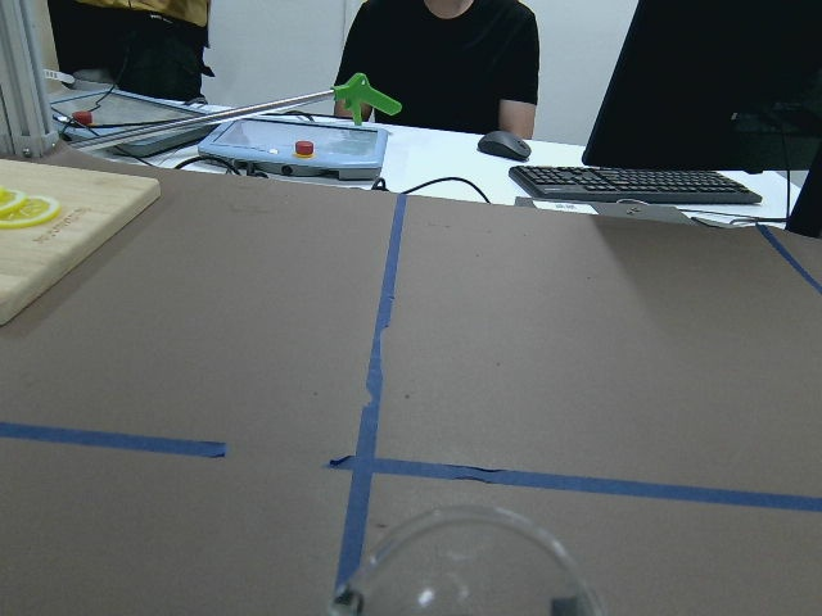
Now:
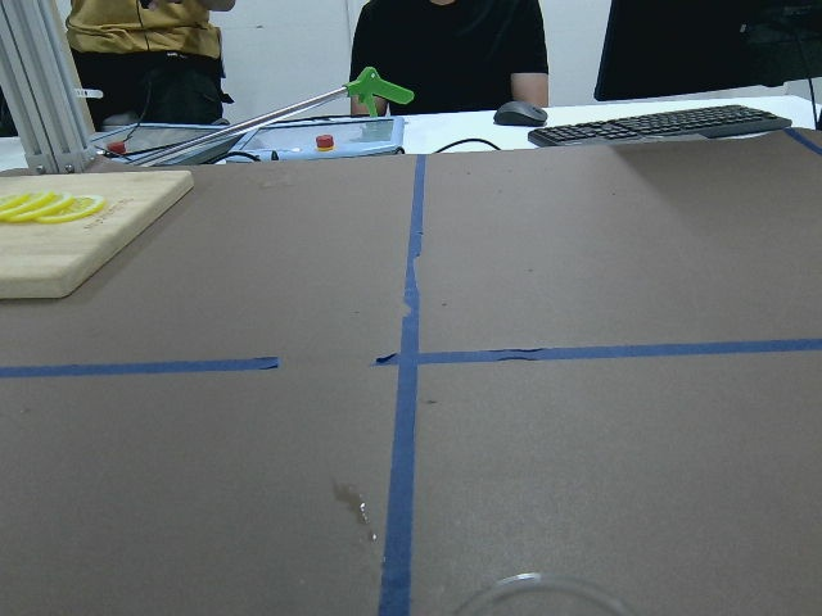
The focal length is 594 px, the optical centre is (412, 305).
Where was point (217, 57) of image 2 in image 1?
[203, 25]
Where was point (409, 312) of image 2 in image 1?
[369, 401]
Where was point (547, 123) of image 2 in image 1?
[529, 160]
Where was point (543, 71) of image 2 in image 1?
[533, 102]
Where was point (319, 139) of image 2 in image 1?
[298, 144]
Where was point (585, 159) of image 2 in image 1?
[564, 229]
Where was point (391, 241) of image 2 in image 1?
[360, 304]
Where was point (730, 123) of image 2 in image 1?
[703, 191]
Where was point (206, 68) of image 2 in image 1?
[189, 37]
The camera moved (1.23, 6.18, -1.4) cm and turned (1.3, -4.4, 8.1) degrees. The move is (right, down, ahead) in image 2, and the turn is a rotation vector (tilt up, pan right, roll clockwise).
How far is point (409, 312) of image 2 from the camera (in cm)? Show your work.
In image 1: (369, 401)
Lens distortion: small
With the camera's turn undone = (369, 401) rotated by (-1.3, 4.4, -8.1) degrees = (429, 417)
Disparity in y = 417 - 312 = 105 px
Pixels from centre = 417 - 305 = 112 px
Depth = (focal length * move down - pixels from centre * move ahead) / disparity = (594 * 6.18 - 112 * (-1.4)) / 105 = (3670.92 - (-156.8)) / 105 = 3827.72 / 105 = 36.5 cm
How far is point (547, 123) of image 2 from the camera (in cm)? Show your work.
In image 1: (529, 160)
Lens distortion: small
With the camera's turn undone = (529, 160) rotated by (-1.3, 4.4, -8.1) degrees = (555, 153)
Disparity in y = 153 - 123 = 30 px
Pixels from centre = 153 - 305 = -152 px
Depth = (focal length * move down - pixels from centre * move ahead) / disparity = (594 * 6.18 - (-152) * (-1.4)) / 30 = (3670.92 - 212.8) / 30 = 3458.12 / 30 = 115.3 cm
